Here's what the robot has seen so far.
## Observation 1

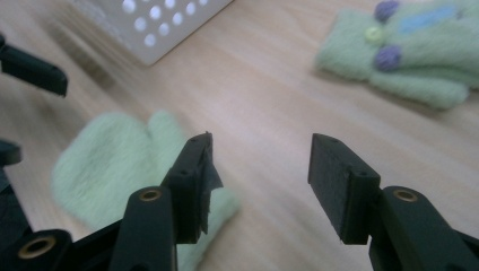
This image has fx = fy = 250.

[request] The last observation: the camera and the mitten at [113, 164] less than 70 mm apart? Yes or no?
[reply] No
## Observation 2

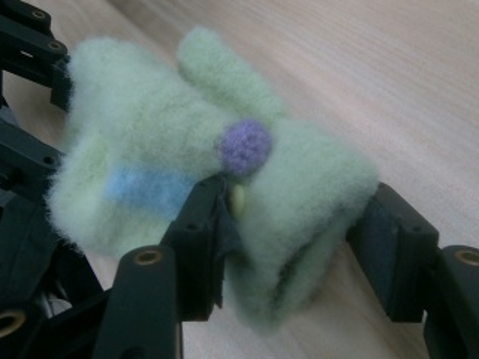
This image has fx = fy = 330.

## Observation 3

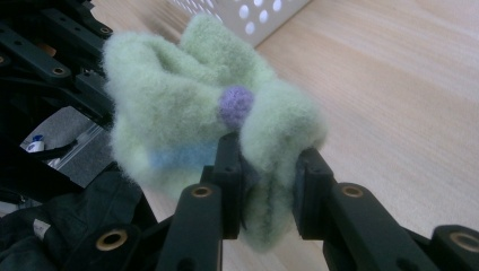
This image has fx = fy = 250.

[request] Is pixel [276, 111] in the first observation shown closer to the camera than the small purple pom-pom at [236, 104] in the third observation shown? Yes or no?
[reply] No
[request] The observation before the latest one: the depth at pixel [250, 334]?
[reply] 114 mm
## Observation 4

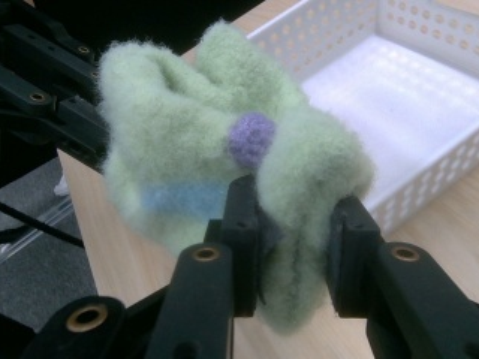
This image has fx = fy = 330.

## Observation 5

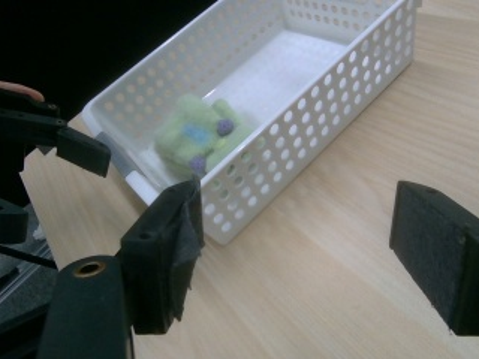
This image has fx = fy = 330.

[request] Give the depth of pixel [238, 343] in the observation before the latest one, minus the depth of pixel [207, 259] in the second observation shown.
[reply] 164 mm
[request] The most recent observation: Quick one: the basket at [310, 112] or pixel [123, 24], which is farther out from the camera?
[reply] Pixel [123, 24]
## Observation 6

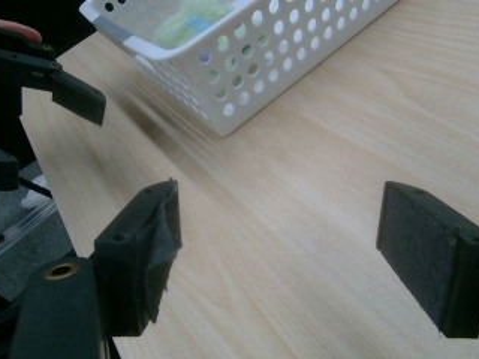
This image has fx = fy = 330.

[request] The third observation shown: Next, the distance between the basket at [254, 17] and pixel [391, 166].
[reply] 146 mm
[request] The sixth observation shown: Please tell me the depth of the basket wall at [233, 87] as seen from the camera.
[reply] 230 mm
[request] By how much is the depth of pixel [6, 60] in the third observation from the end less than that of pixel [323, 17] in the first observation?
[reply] 43 mm
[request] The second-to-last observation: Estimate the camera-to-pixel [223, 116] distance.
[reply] 325 mm
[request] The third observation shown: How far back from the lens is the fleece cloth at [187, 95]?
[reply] 83 mm
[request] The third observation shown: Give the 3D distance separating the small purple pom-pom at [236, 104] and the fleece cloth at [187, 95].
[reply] 17 mm
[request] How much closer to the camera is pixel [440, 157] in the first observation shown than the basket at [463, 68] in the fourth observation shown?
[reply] 162 mm
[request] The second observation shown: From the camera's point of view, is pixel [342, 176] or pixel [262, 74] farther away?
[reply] Pixel [262, 74]
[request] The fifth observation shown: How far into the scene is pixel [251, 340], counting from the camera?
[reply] 230 mm
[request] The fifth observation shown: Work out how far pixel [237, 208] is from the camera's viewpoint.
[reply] 261 mm
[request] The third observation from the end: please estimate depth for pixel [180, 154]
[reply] 88 mm
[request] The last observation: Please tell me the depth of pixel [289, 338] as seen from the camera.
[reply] 155 mm
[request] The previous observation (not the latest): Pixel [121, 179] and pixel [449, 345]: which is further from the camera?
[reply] Pixel [121, 179]
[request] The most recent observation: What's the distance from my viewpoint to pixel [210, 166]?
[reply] 245 mm
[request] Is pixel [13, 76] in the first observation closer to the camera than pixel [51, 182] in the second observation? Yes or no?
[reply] No
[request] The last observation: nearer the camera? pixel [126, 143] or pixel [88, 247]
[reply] Pixel [88, 247]
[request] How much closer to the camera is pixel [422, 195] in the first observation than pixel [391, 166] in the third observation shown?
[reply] 70 mm
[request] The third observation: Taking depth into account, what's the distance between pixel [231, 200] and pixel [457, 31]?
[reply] 189 mm
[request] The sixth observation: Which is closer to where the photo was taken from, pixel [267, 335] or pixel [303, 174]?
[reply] Pixel [267, 335]
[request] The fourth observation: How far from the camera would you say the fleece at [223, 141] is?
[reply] 83 mm
